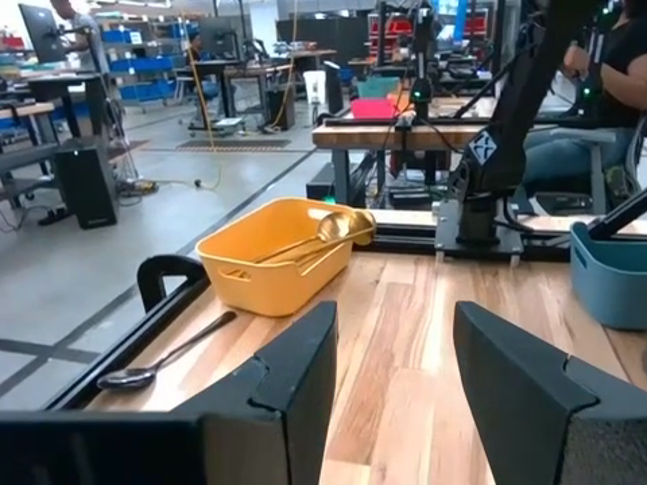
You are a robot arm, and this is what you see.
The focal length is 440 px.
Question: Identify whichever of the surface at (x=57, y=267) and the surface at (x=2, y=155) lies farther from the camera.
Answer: the surface at (x=2, y=155)

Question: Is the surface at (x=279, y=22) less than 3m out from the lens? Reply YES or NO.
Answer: NO

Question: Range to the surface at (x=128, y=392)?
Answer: 0.44m

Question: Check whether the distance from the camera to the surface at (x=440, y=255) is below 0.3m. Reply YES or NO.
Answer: NO

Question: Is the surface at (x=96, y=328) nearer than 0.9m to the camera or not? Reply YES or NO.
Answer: NO

